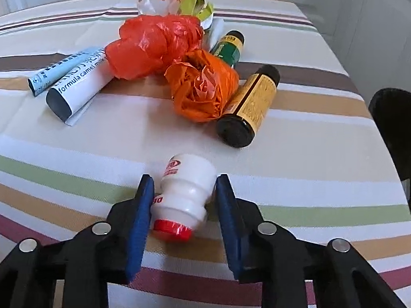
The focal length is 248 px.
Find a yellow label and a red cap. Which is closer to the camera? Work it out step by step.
Yellow label: pixel (247, 107), depth: about 14.0 cm
Red cap: pixel (172, 229), depth: about 9.8 cm
Compare the depths: 9.8 < 14.0
Answer: red cap
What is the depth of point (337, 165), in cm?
13.3
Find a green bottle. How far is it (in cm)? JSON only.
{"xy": [226, 47], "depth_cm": 19.2}
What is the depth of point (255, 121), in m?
0.138
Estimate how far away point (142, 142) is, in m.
0.153
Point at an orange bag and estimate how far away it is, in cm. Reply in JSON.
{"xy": [200, 86], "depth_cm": 13.6}
